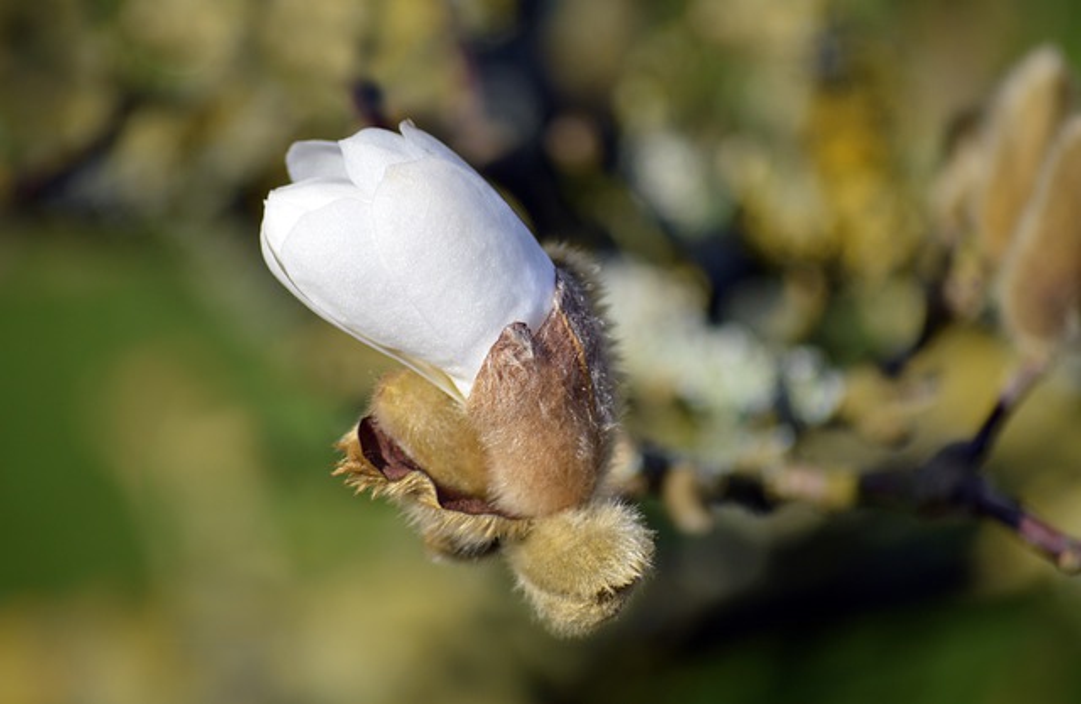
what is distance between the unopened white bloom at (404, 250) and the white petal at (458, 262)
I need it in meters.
0.005 meters
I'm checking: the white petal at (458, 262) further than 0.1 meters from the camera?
yes
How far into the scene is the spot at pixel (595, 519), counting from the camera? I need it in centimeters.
17.7 centimeters
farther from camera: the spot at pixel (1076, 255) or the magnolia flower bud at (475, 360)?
the spot at pixel (1076, 255)
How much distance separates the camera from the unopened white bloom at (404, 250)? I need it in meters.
0.164 meters
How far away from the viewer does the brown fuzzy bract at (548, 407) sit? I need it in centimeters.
17.5 centimeters
